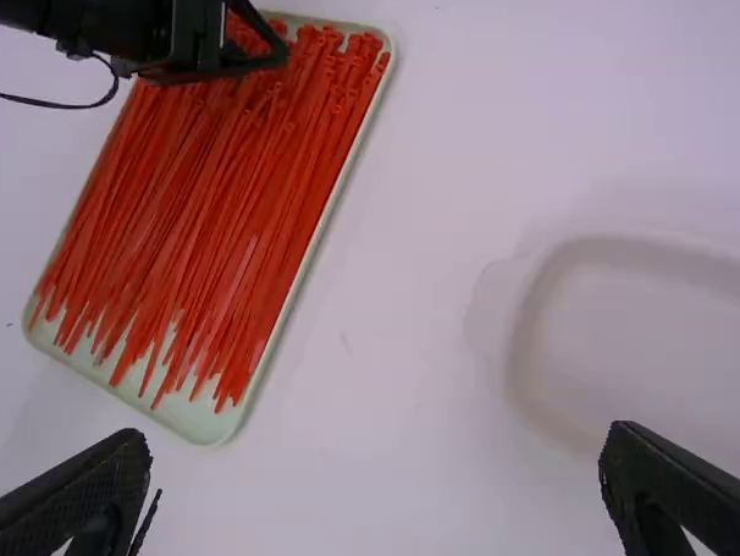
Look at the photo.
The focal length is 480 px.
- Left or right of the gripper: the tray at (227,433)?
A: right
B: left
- B
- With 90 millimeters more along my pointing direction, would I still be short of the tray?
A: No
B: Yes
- B
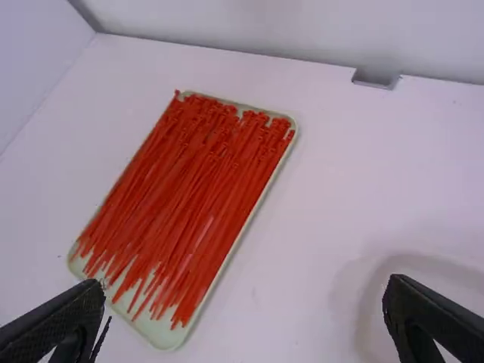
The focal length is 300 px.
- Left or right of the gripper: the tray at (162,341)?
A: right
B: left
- B
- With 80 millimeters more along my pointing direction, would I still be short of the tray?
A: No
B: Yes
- B
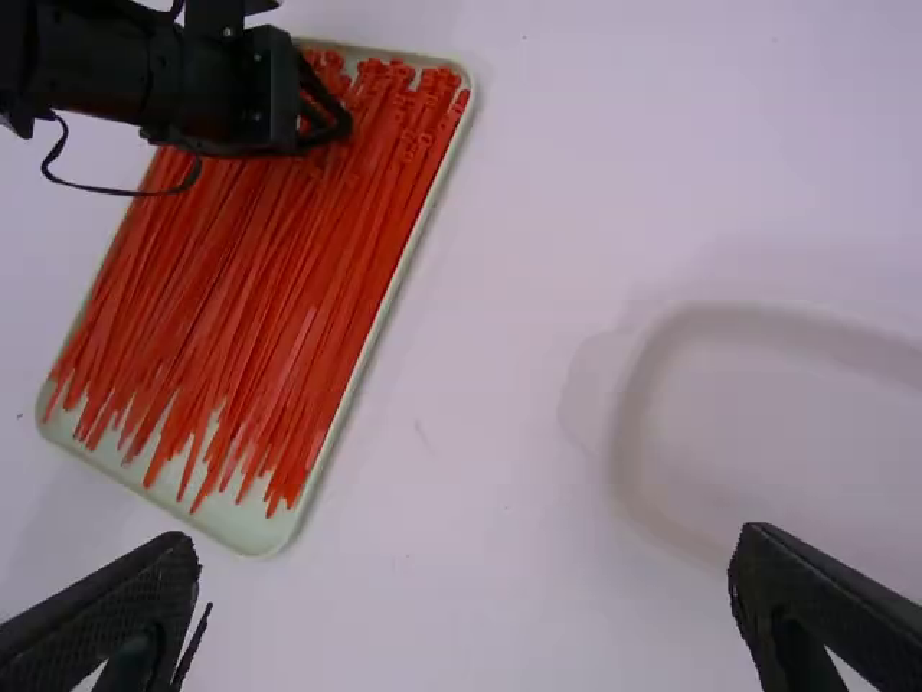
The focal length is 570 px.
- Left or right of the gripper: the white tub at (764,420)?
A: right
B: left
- A
